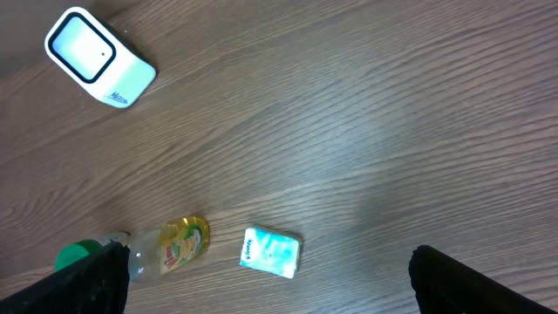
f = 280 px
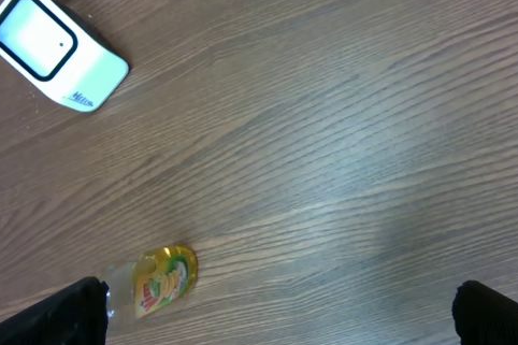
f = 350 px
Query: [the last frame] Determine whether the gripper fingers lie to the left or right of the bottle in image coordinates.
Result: right
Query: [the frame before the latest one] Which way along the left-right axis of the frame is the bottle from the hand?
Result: left
